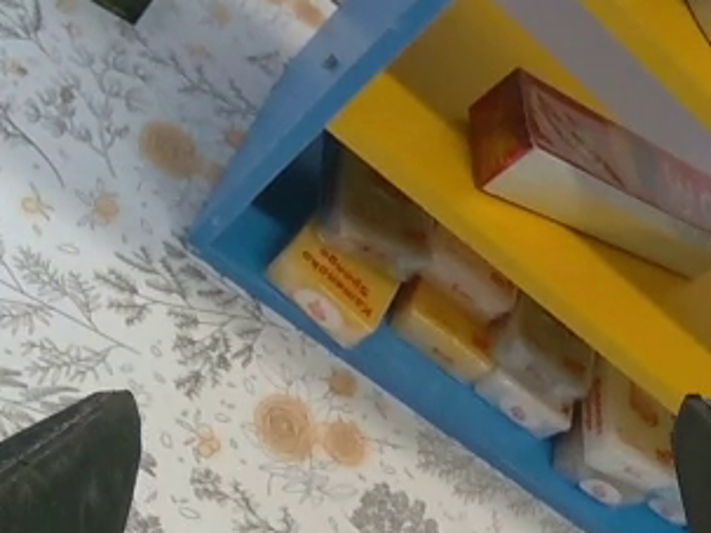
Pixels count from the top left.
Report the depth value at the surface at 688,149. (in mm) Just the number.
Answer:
756
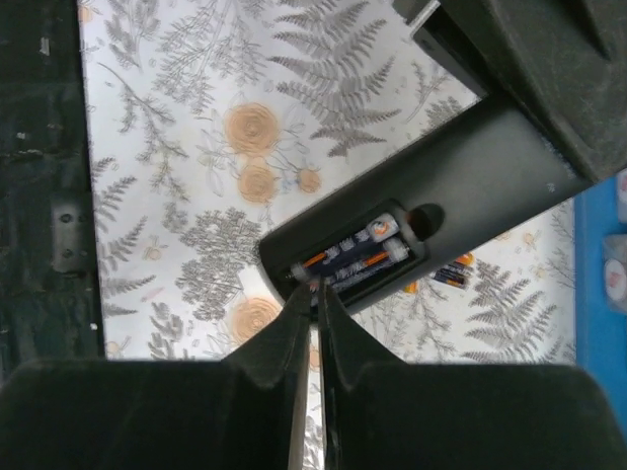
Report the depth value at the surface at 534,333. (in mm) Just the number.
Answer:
346
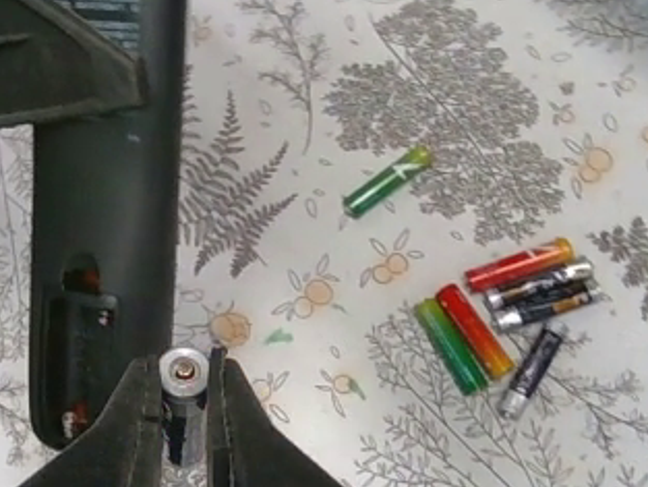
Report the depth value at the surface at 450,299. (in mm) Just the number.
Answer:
352
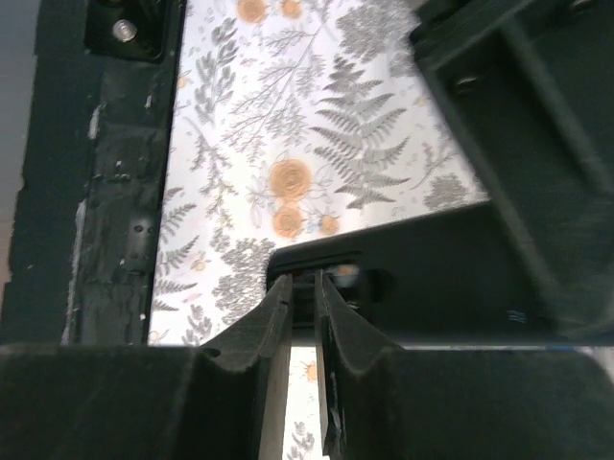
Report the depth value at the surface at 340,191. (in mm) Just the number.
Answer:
367
